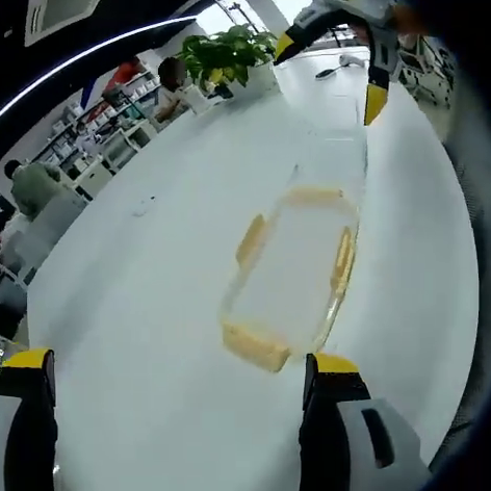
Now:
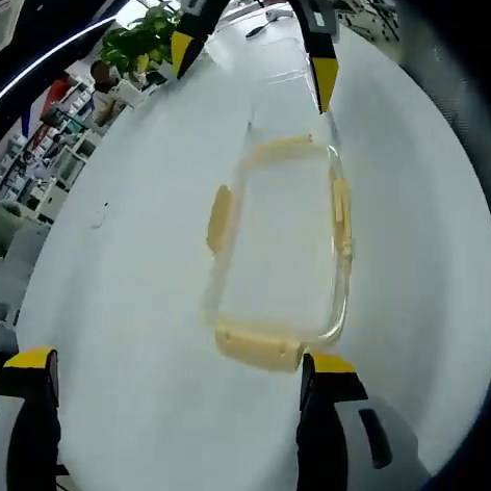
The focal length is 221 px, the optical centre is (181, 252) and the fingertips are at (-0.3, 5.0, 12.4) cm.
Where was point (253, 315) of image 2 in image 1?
[256, 321]
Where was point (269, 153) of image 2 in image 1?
[306, 196]
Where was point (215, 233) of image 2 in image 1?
[244, 253]
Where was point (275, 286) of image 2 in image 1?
[279, 303]
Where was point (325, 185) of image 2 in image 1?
[339, 236]
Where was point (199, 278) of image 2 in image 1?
[220, 284]
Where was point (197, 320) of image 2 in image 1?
[210, 319]
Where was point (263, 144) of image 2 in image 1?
[303, 187]
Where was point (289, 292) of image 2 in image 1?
[288, 310]
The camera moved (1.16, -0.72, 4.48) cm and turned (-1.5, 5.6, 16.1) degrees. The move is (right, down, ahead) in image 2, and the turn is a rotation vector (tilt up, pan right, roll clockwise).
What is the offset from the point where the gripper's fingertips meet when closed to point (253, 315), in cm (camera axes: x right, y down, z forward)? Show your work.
In image 1: (256, 321)
Lens distortion: small
Corrected for the turn = (256, 321) rotated by (1.5, -5.6, -16.1) degrees = (247, 293)
Parallax in y = 293 - 315 = -22 px
Pixels from centre = 293 - 252 = 41 px
Depth = (focal length × move down - pixels from centre × move ahead) / parallax = (221 × (-0.72) - 41 × 4.48) / (-22) = (-159.12 - 183.68) / (-22) = -342.8 / (-22) = 15.6 cm
Right of the camera ≈ 5.4 cm
Down from the camera ≈ 4.8 cm
From the fingertips = (right, down, depth) - fingertips = (5.4, 4.8, 15.6) - (-0.3, 5.0, 12.4) = (5.7, -0.2, 3.2) cm
Is that point where the fingertips would close? no
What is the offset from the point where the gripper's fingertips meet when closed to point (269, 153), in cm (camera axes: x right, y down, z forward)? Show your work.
In image 1: (306, 196)
Lens distortion: noticeable, but triangulation still works here
Corrected for the turn = (306, 196) rotated by (1.5, -5.6, -16.1) degrees = (260, 164)
Parallax in y = 164 - 153 = 11 px
Pixels from centre = 164 - 252 = -88 px
Depth = (focal length × move down - pixels from centre × move ahead) / parallax = (221 × (-0.72) - (-88) × 4.48) / 11 = (-159.12 - (-394.24)) / 11 = 235.12 / 11 = 21.4 cm
Right of the camera ≈ 9.8 cm
Down from the camera ≈ -11.1 cm
From the fingertips = (right, down, depth) - fingertips = (9.8, -11.1, 21.4) - (-0.3, 5.0, 12.4) = (10.1, -16.1, 9.0) cm
Is that point where the fingertips would close? no
